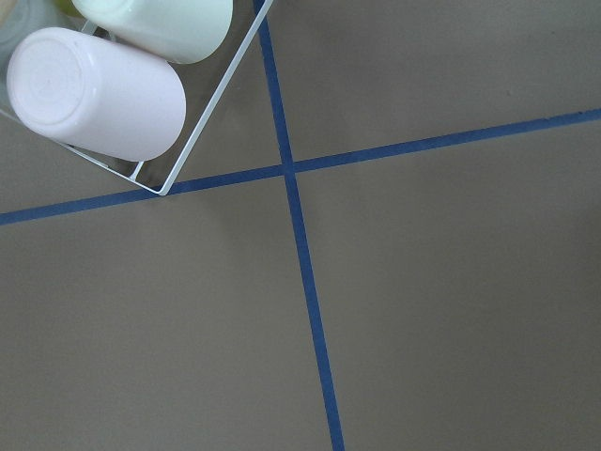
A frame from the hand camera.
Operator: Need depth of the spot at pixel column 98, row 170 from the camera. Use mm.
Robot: 383 millimetres
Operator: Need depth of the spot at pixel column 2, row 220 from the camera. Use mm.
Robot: 380 millimetres
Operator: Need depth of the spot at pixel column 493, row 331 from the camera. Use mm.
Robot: 374 millimetres
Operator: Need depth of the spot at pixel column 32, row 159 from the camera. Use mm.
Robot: 384 millimetres
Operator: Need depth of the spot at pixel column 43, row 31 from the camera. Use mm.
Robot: 225 millimetres
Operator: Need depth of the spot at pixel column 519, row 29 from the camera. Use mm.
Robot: 395 millimetres
